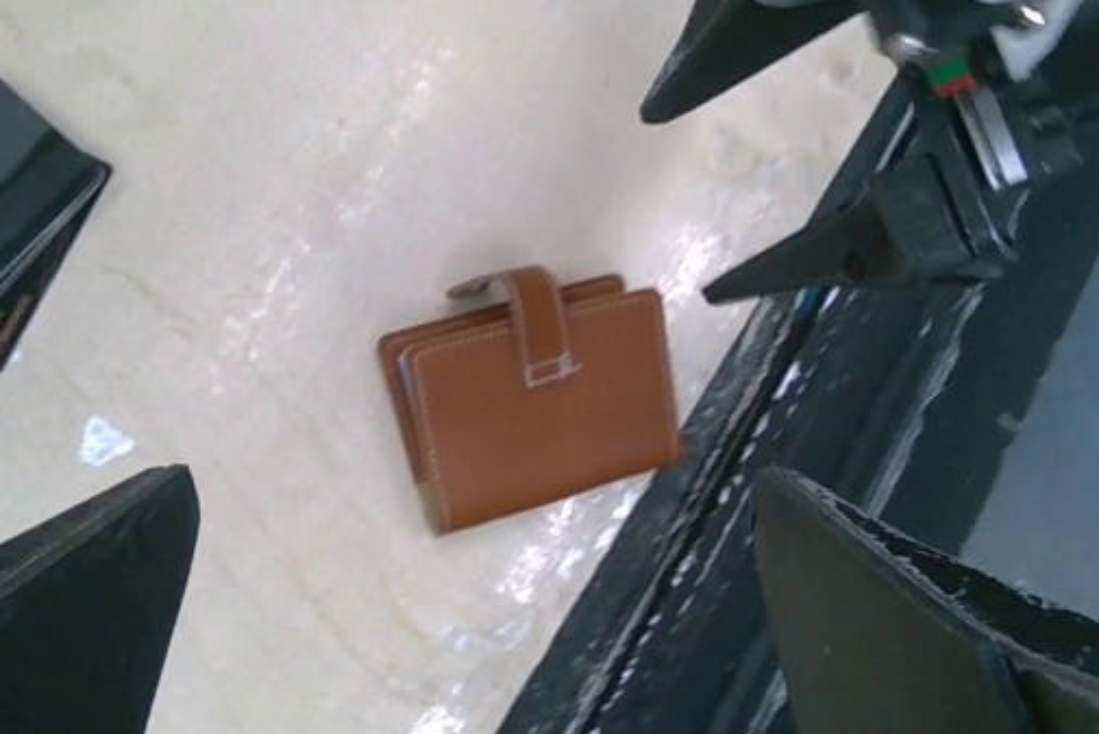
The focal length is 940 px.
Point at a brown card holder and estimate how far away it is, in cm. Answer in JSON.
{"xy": [527, 380], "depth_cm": 34.5}
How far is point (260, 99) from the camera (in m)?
0.360
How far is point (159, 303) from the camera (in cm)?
34.0
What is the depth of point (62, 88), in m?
0.340
